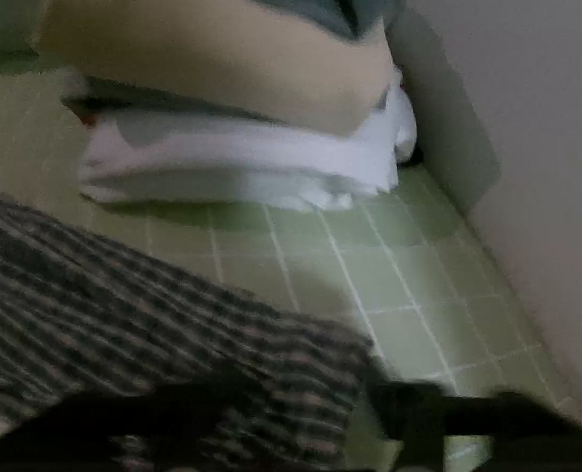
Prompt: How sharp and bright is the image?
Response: It is rather dim and soft, with the dark shapes at the bottom edge especially blurry.

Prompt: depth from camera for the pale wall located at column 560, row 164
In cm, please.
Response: Roughly 20.9 cm.

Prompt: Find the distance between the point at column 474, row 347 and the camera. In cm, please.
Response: About 18.7 cm.

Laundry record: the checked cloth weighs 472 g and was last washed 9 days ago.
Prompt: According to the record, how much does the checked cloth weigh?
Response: 472 g

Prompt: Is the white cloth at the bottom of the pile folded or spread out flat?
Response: It is folded.

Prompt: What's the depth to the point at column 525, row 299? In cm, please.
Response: 23.1 cm.

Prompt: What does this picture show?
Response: A pile of cloth items in beige, white and dark colours sits on a green surface with a grid of pale lines, next to a pale wall, with a dark checked cloth in front and blurry dark gripper parts at the bottom edge.

